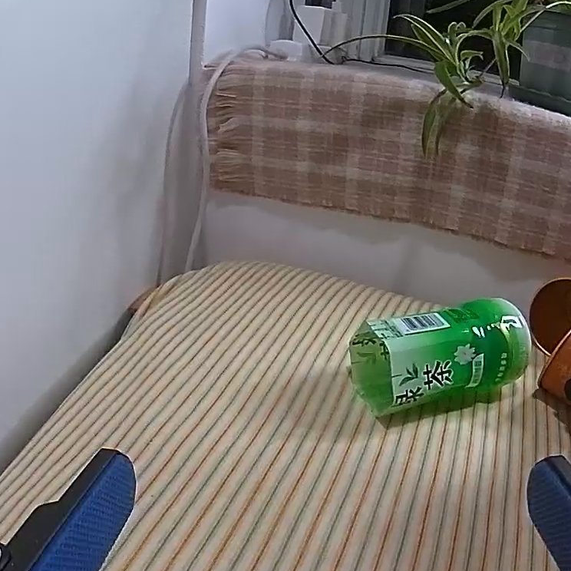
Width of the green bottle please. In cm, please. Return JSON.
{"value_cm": 5.6}
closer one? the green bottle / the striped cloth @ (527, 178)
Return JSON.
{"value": "green bottle"}
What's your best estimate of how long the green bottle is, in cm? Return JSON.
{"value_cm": 12.5}
